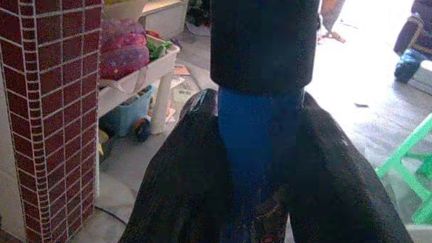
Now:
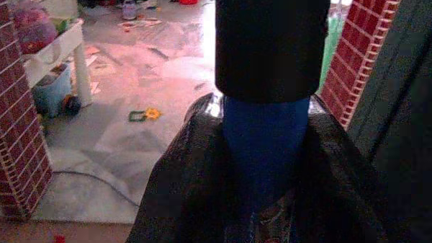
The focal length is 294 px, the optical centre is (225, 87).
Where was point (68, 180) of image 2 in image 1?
[105, 224]
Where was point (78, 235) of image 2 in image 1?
out of view
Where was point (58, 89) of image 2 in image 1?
[135, 109]
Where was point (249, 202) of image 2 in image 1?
on the gripper
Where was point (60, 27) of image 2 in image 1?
[155, 51]
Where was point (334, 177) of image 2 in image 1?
on the gripper
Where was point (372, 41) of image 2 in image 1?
out of view
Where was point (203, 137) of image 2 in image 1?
on the gripper
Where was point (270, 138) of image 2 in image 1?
on the gripper
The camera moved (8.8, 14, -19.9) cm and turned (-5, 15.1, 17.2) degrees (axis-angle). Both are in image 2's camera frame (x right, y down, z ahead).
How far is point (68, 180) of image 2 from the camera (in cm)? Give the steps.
Same point in image 1: (105, 224)
Lens distortion: small
With the camera's turn undone = (105, 224) rotated by (5, -15.1, -17.2) degrees = (61, 254)
Disparity in y = 254 - 180 = 74 px
Pixels from centre = 254 - 87 = 167 px
Depth = (focal length · move down - pixels from centre · move ahead) / disparity = (294 · 14 - 167 · (-19.9)) / 74 = (4116 - (-3323.3)) / 74 = 7439.3 / 74 = 100.5 cm
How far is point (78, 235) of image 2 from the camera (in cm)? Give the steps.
Same point in image 1: out of view, so can't triangulate
Depth ≈ 85.8 cm
